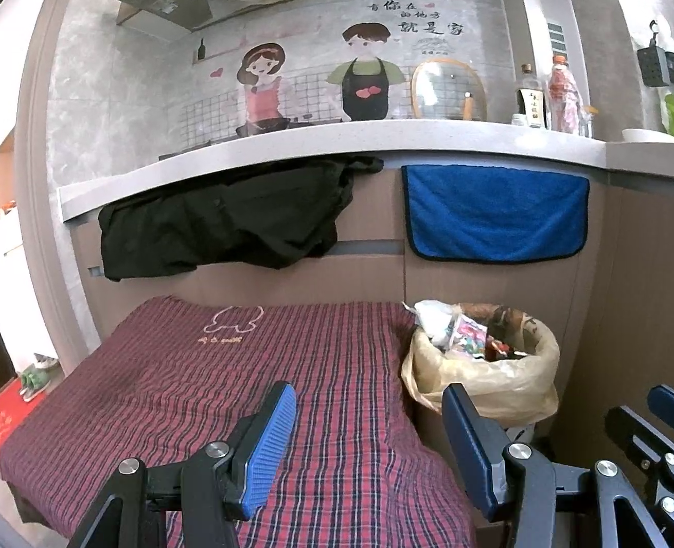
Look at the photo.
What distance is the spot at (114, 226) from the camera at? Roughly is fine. 63 centimetres.
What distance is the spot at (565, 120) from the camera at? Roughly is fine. 59 centimetres.
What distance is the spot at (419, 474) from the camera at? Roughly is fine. 28 centimetres.
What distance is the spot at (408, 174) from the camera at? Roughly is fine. 51 centimetres.
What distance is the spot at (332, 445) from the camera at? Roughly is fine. 28 centimetres.
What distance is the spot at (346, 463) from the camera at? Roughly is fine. 26 centimetres.
